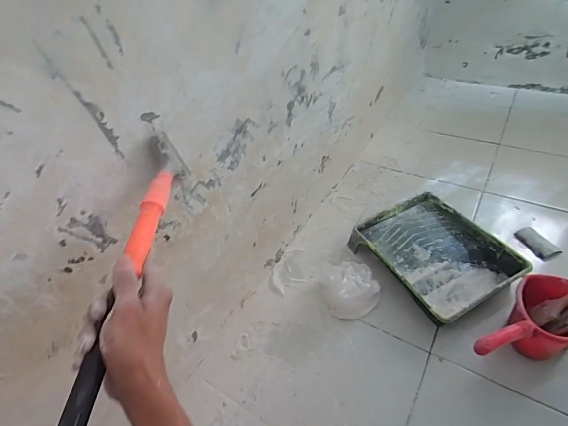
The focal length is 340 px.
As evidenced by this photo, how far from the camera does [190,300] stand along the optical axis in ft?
2.32

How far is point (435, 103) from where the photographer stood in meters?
1.51

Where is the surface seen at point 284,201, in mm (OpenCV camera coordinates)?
(1, -31, 911)

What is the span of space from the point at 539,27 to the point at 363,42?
0.89 metres

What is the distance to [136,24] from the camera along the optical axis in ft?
1.41

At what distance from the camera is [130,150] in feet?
1.56

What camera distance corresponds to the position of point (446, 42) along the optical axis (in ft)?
5.10

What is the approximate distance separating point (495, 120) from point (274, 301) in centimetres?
119.5

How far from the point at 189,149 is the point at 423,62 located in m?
1.44

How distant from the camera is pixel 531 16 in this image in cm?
137.1

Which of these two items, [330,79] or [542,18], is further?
[542,18]

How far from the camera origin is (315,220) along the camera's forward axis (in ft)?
3.52

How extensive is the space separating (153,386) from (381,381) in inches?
21.86

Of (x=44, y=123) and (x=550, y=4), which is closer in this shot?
(x=44, y=123)

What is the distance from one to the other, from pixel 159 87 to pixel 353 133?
83.7 centimetres

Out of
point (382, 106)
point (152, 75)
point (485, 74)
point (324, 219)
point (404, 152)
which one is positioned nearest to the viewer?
point (152, 75)

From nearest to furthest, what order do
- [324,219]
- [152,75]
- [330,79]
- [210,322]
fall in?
[152,75], [210,322], [330,79], [324,219]

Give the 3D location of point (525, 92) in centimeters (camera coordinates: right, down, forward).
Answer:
(105.9, -52.8, 150.2)

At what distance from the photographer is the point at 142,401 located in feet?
0.99

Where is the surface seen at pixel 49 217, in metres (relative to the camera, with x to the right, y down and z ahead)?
(-0.283, 0.006, 0.413)

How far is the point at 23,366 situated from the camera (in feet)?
1.44

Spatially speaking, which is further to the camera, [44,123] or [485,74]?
[485,74]

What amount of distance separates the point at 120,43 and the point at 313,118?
0.57 metres
